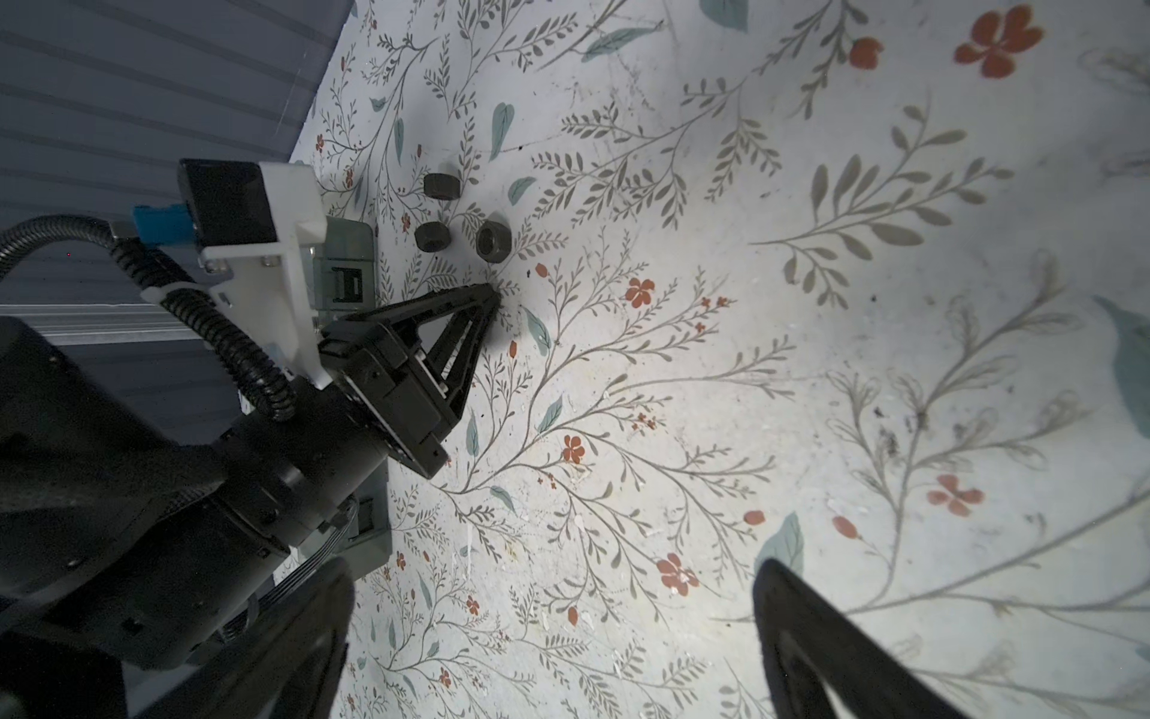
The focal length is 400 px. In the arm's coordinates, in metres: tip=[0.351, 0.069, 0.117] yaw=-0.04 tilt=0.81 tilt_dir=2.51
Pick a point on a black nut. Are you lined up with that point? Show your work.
Black nut: pixel (493, 238)
Where the gripper would land if it went straight down: (712, 462)
Offset right in the image ≈ -0.133 m
Offset up in the image ≈ 0.108 m
Image right, in the arm's axes = (cos(yaw), sin(yaw)) = (cos(-0.04), sin(-0.04)) = (0.999, -0.040)
Image up, in the arm's axes = (-sin(yaw), cos(yaw)) = (0.040, 0.999)
Move = offset right × image right + offset up × image up = -0.133 × (0.999, -0.040) + 0.108 × (0.040, 0.999) = (-0.129, 0.113) m
Target = tip + move = (0.351, 0.069) + (-0.129, 0.113) = (0.222, 0.182) m
Length of the move = √((-0.129)² + 0.113²) = 0.171 m
Lined up (within 0.02 m)? 0.171 ≥ 0.02, so no
